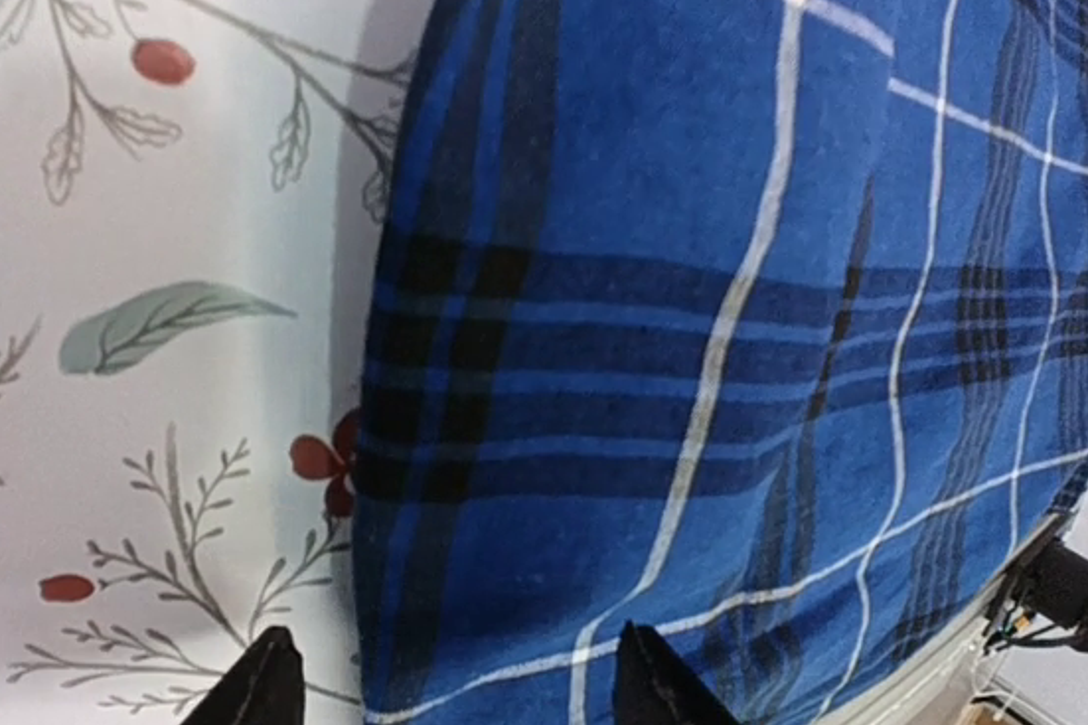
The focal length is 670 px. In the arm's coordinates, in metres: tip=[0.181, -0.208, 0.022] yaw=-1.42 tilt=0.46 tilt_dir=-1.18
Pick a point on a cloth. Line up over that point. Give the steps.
Cloth: at (729, 366)
Spot straight below the gripper: (435, 621)
Error right in the image ~ 0.047 m
Error up in the image ~ 0.040 m
Image right, in the arm's axes = (cos(yaw), sin(yaw)) = (cos(-1.42), sin(-1.42)) = (0.150, -0.989)
Image up, in the arm's axes = (-sin(yaw), cos(yaw)) = (0.989, 0.150)
Move = error right * image right + error up * image up = 0.047 * (0.150, -0.989) + 0.040 * (0.989, 0.150) = (0.047, -0.040) m
New position = tip + move = (0.181, -0.208) + (0.047, -0.040) = (0.228, -0.248) m
Length of the move = sqrt(0.047**2 + (-0.040)**2) = 0.062 m
Lined up to begin with (within 0.02 m)? 0.062 >= 0.02, so no
